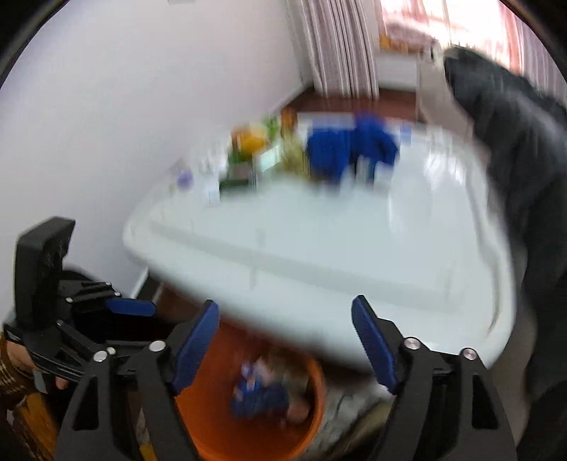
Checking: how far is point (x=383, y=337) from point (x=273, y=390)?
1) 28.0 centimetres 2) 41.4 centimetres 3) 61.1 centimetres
2
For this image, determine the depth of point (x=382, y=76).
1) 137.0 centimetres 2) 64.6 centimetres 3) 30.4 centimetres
1
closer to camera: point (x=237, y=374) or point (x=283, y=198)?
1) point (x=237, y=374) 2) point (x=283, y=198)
2
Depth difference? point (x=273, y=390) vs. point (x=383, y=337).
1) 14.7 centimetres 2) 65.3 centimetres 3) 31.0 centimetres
3
